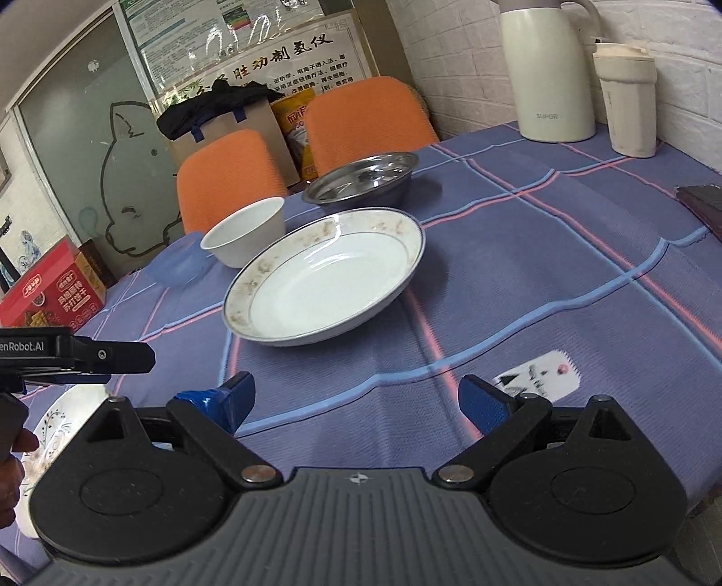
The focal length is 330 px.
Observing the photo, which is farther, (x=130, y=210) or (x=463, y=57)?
(x=130, y=210)

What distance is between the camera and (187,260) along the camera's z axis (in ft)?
1.302

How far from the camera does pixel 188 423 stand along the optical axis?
0.070 meters

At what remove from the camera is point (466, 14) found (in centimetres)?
59.1

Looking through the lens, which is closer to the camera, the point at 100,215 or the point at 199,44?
the point at 199,44

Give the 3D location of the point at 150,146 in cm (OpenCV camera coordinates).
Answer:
(-96.3, -67.8, 122.2)

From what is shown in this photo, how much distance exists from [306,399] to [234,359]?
3.51 inches

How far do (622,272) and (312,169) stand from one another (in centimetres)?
119.7

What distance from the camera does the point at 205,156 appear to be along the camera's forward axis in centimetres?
88.8

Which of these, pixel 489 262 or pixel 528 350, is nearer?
pixel 528 350

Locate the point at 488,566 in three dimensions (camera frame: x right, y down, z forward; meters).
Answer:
(0.018, 0.038, 0.033)

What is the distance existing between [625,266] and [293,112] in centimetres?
128.5

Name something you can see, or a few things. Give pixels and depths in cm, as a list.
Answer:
- cream thermos jug (548, 68): 33.1 cm

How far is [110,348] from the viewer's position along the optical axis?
0.469ft

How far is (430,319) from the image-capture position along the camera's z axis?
0.715ft

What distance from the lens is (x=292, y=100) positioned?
1.169 m

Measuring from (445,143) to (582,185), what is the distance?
0.977 ft

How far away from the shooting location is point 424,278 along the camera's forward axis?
0.254m
